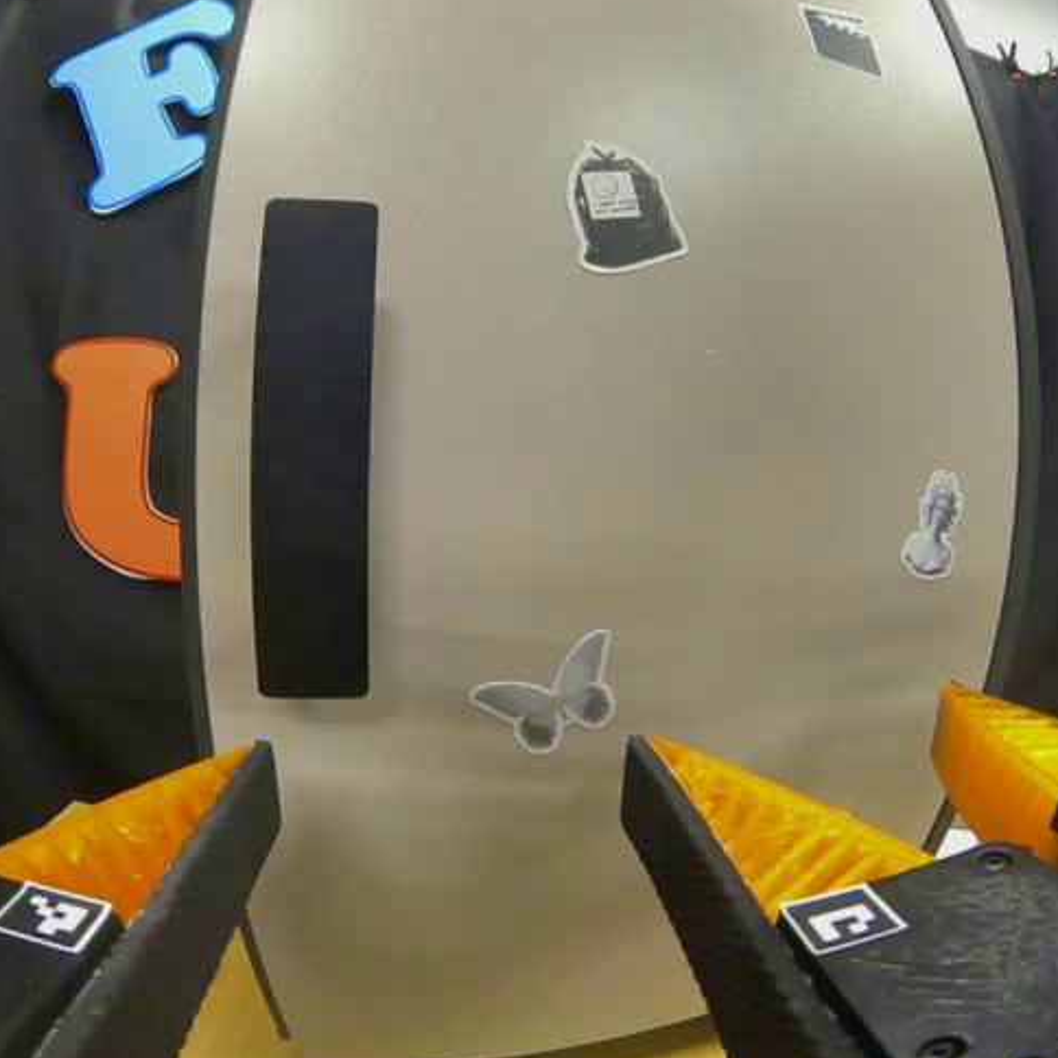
1. As seen in the frame, should the butterfly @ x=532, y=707 be carried up or down to reach the long black handle?
up
2. Is a gripper opening of 0.8 inches wide enough to fit around the long black handle? Return a boolean.
False
3. In the picture, would the long black handle be moved right or left to get to the butterfly?
right
